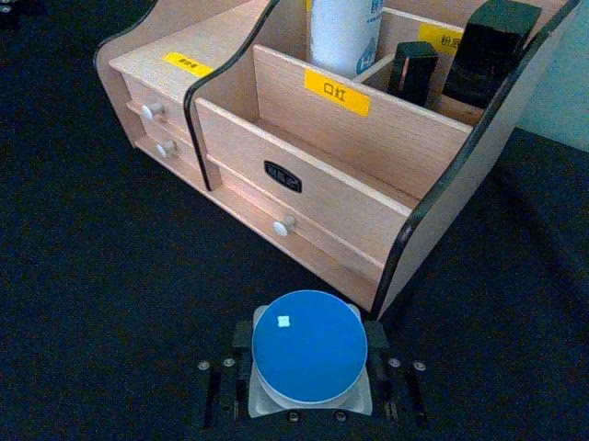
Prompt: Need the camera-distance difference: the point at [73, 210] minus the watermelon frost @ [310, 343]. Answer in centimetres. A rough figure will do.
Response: 16 cm

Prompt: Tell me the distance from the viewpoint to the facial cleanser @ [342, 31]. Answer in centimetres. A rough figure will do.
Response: 21 cm

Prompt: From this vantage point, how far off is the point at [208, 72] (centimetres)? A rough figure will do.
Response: 27 cm

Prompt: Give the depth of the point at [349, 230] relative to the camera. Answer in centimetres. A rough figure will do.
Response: 21 cm

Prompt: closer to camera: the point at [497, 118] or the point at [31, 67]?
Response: The point at [497, 118]

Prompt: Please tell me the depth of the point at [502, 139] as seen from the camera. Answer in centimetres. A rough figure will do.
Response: 25 cm

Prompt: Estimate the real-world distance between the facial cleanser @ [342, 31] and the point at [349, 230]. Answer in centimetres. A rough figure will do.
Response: 12 cm

